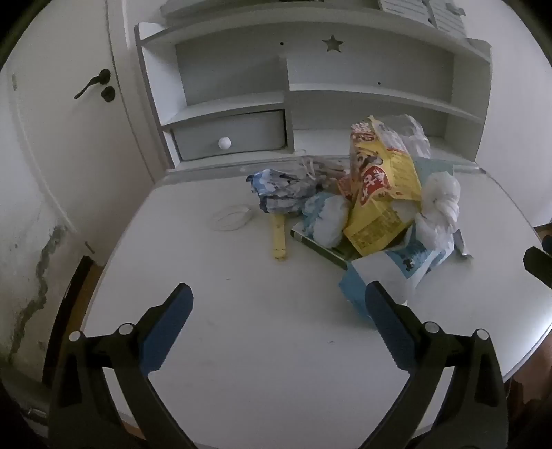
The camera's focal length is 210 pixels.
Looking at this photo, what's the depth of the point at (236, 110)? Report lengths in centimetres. 33.1 centimetres
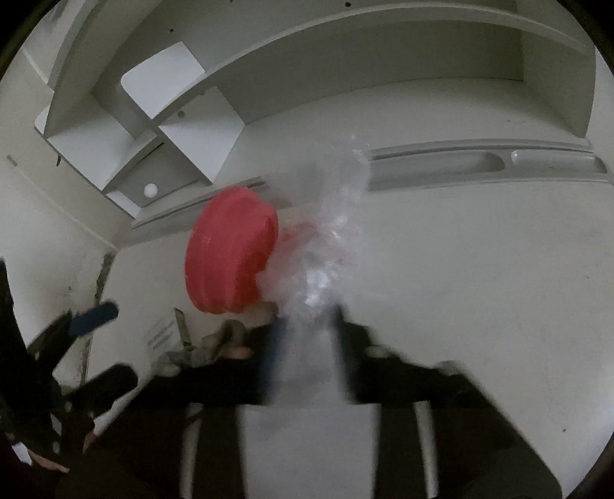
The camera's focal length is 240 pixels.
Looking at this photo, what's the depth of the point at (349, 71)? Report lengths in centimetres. 26.0 centimetres
